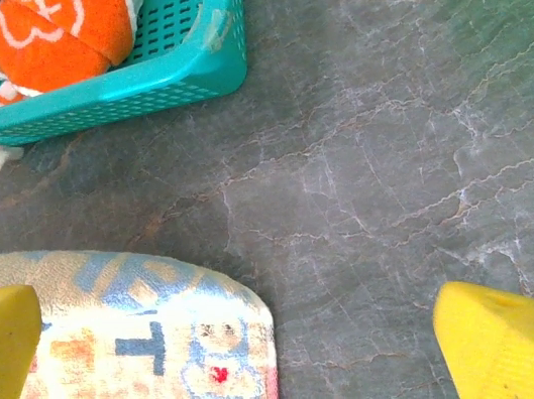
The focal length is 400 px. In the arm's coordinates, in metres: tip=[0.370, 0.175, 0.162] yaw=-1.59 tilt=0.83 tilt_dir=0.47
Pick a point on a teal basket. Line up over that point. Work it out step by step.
Teal basket: at (187, 58)
Going straight down, the gripper lands at: (356, 276)
Gap right in the picture ~ -0.042 m
Gap up in the picture ~ 0.090 m
Picture right, in the arm's axes = (cos(yaw), sin(yaw)) = (cos(-1.59), sin(-1.59)) = (-0.019, -1.000)
Picture up, in the arm's axes = (-sin(yaw), cos(yaw)) = (1.000, -0.019)
Move = gap right * picture right + gap up * picture up = -0.042 * (-0.019, -1.000) + 0.090 * (1.000, -0.019) = (0.091, 0.040) m
New position = tip + move = (0.370, 0.175) + (0.091, 0.040) = (0.461, 0.215) m
Length of the move = sqrt(0.091**2 + 0.040**2) = 0.099 m
Lined up before moving (within 0.02 m)? 0.099 >= 0.02, so no
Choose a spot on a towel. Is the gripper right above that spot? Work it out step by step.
Towel: at (140, 325)
Going straight down, the gripper lands at: (356, 276)
Gap right in the picture ~ -0.143 m
Gap up in the picture ~ -0.035 m
Picture right, in the arm's axes = (cos(yaw), sin(yaw)) = (cos(-1.59), sin(-1.59)) = (-0.019, -1.000)
Picture up, in the arm's axes = (-sin(yaw), cos(yaw)) = (1.000, -0.019)
Move = gap right * picture right + gap up * picture up = -0.143 * (-0.019, -1.000) + (-0.035) * (1.000, -0.019) = (-0.032, 0.144) m
New position = tip + move = (0.370, 0.175) + (-0.032, 0.144) = (0.338, 0.319) m
Length of the move = sqrt((-0.032)**2 + 0.144**2) = 0.148 m
Lined up (within 0.02 m)? 0.148 >= 0.02, so no
